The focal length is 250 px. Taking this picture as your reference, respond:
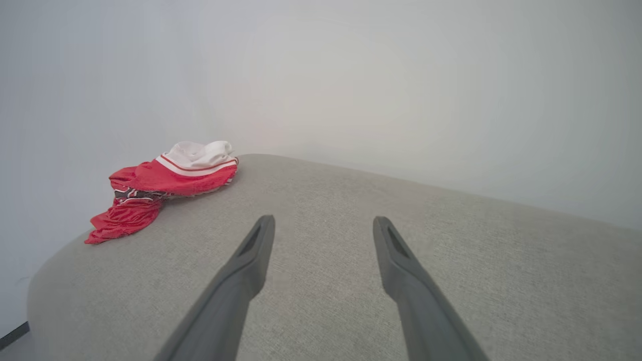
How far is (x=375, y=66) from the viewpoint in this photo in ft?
1.711

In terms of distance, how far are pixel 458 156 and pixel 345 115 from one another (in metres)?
0.266

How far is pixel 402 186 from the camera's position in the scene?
0.422m

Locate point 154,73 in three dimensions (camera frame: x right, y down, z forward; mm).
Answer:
(-533, -337, 781)

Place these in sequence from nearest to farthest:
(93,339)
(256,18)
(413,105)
(93,339) < (413,105) < (256,18)

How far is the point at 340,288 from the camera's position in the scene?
25.5 cm

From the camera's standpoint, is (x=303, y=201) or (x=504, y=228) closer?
(x=504, y=228)

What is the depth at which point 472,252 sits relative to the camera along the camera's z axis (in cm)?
27.3

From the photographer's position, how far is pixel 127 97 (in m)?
0.740

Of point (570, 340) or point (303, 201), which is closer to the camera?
point (570, 340)

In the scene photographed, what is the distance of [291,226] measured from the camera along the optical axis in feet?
1.137

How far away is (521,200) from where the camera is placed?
0.480 metres

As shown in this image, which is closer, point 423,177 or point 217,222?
point 217,222

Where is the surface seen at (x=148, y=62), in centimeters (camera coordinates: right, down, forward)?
(-53.8, -36.6, 76.1)

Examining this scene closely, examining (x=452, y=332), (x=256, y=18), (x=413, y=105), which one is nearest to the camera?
(x=452, y=332)

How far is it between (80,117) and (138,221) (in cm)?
50.1

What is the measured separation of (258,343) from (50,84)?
827mm

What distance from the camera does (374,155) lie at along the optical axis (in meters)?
0.612

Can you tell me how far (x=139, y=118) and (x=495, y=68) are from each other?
950 millimetres

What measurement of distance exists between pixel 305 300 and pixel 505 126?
0.458 m

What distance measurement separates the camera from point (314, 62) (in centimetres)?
59.0

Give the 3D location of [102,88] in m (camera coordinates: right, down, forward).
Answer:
(-0.622, -0.257, 0.685)

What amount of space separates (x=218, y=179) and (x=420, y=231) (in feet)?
1.170
